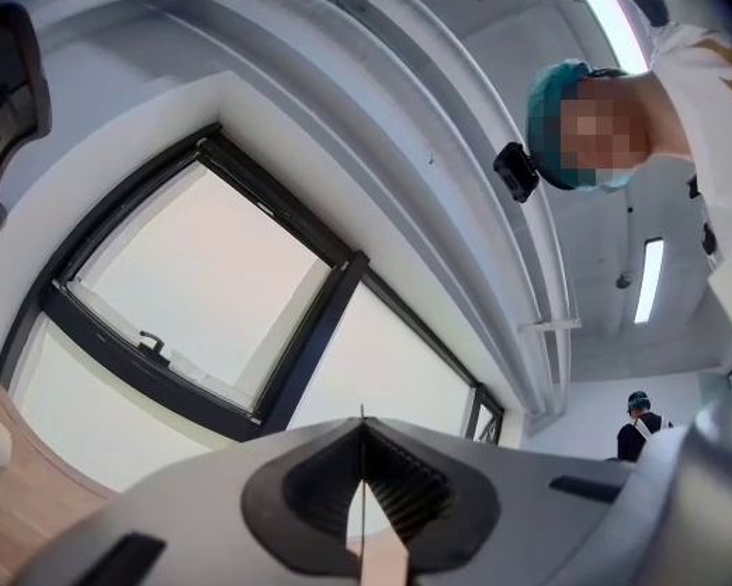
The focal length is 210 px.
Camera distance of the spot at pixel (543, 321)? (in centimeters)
Its depth is about 109.1 cm.
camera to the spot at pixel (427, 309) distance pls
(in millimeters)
The depth is 1134 mm.
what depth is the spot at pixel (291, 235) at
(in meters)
Depth: 0.843 m.
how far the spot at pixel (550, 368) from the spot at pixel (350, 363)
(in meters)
approx 1.683 m
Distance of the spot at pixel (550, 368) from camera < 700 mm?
No.
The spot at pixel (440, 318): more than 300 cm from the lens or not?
No.
